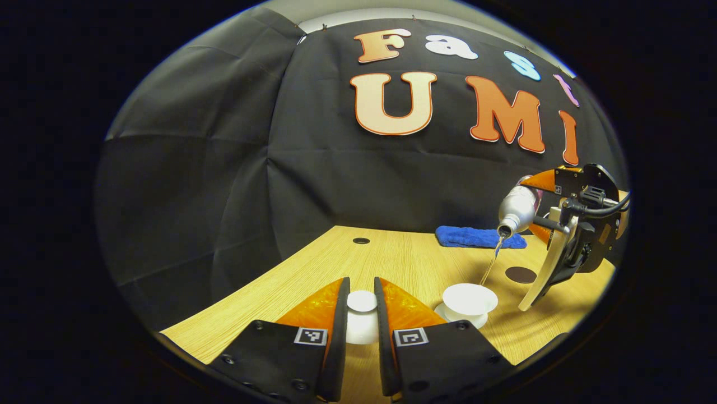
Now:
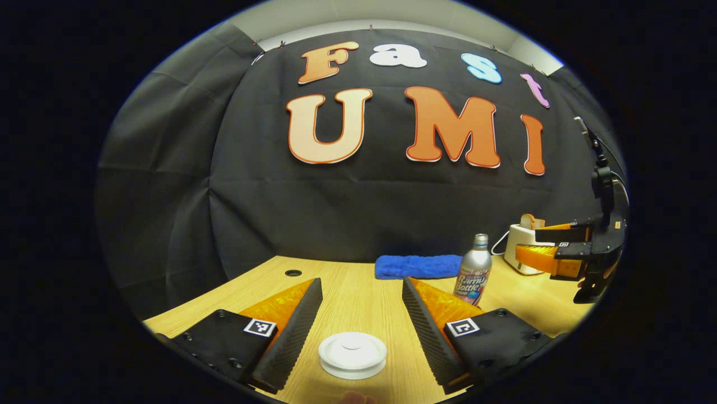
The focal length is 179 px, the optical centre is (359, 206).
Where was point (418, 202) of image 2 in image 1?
[478, 177]
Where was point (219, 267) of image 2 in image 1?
[273, 242]
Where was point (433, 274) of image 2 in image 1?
[492, 243]
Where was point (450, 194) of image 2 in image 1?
[504, 172]
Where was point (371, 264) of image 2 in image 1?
[431, 233]
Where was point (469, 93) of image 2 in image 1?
[517, 86]
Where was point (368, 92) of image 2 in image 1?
[433, 75]
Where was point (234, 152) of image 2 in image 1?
[295, 123]
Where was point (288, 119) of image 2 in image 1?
[353, 93]
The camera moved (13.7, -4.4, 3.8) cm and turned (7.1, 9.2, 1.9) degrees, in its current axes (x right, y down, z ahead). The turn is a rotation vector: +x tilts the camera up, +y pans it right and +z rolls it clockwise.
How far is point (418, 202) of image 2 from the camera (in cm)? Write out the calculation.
Match in image 1: (478, 177)
Lens distortion: too large to triangulate
Estimated depth ≈ 56.4 cm
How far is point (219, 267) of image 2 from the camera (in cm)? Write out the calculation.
Match in image 1: (273, 242)
Lens distortion: too large to triangulate
Estimated depth ≈ 55.3 cm
